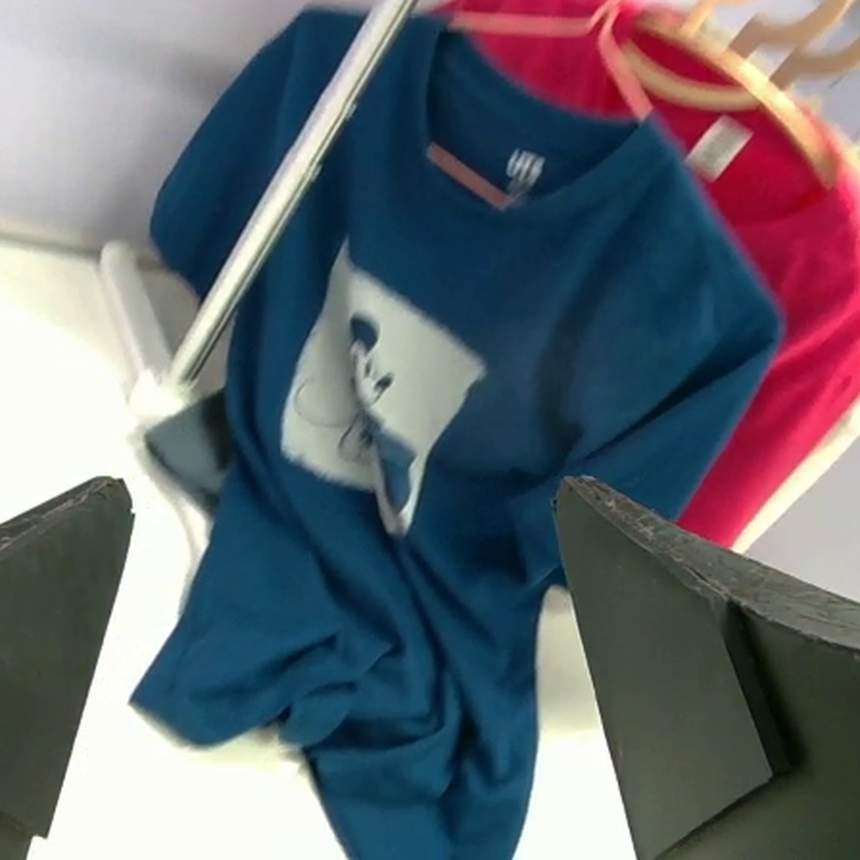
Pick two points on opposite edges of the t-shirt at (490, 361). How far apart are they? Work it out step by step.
Real size ≈ 43.3 cm
Edges: (291, 742), (616, 121)
Apparent size = √((616 - 291)² + (742 - 121)²) = 701 px
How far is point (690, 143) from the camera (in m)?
0.506
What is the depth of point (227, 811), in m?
0.443
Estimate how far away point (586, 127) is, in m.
0.469
